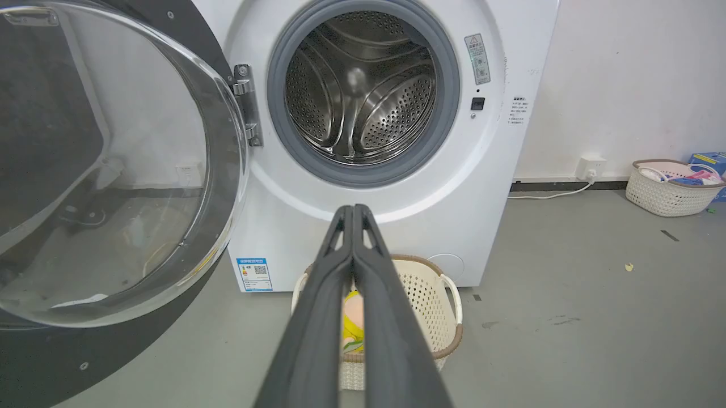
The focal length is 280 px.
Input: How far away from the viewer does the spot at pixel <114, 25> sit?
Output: ~24.0 centimeters.
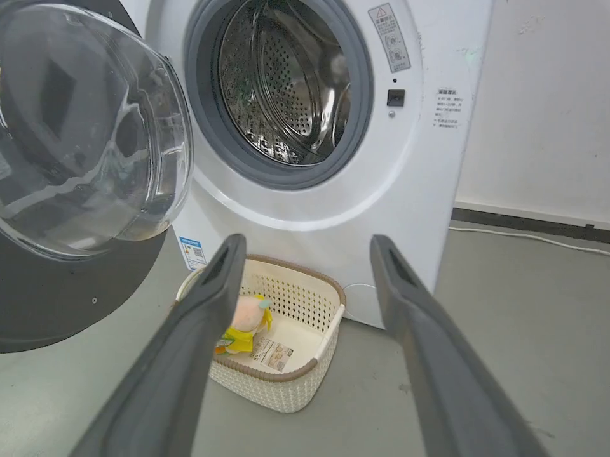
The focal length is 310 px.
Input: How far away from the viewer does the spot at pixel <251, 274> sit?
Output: ~69.9 centimeters.
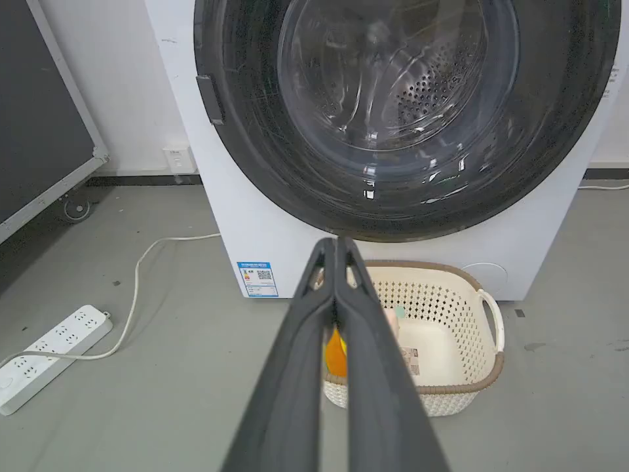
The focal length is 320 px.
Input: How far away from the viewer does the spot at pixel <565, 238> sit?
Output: ~80.6 centimeters.
